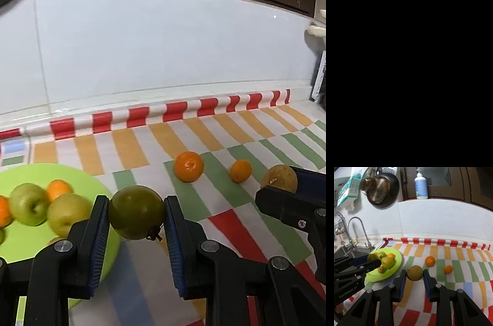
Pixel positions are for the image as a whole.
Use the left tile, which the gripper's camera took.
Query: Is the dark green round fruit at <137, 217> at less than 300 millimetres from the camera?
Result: yes
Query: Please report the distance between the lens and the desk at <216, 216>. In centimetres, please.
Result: Roughly 28.6 centimetres.
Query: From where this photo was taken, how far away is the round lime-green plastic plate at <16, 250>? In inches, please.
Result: The camera is 8.4 inches from the round lime-green plastic plate at <16, 250>.
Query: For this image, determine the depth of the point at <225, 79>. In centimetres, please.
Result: The camera is 47.8 centimetres from the point at <225, 79>.
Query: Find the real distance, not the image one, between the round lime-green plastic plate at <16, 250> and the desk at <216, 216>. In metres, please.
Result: Just about 0.240 metres.
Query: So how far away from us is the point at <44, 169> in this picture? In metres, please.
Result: Approximately 0.301 metres.
